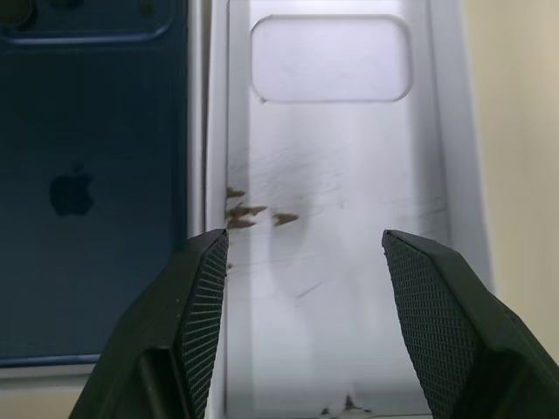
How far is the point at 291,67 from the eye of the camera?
0.521ft

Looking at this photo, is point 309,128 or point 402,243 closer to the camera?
point 402,243

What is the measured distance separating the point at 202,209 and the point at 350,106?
0.082 meters

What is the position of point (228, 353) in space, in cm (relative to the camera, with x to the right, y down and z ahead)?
(-1.9, 5.8, 13.9)

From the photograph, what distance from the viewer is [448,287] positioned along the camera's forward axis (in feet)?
0.220

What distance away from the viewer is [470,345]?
0.060 m

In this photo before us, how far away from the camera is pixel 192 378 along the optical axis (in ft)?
0.215

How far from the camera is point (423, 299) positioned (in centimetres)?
7.7

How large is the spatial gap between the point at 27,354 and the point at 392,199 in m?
0.158

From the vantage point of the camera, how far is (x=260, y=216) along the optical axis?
0.485 ft

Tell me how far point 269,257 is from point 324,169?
45 mm

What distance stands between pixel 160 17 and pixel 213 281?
128mm

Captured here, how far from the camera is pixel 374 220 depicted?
0.150m

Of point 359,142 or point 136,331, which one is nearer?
point 136,331

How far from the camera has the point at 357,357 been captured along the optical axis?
0.139 m

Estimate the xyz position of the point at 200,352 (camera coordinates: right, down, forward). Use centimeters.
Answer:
(-1.5, 2.9, 7.0)

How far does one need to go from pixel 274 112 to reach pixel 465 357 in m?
0.122

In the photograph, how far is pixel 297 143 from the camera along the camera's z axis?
15.4 cm

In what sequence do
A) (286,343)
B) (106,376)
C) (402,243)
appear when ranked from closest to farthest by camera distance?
(106,376) < (402,243) < (286,343)

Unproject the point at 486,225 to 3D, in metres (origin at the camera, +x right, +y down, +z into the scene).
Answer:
(0.082, 0.006, 0.133)

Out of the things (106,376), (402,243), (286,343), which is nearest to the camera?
(106,376)

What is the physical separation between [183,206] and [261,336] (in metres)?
0.063
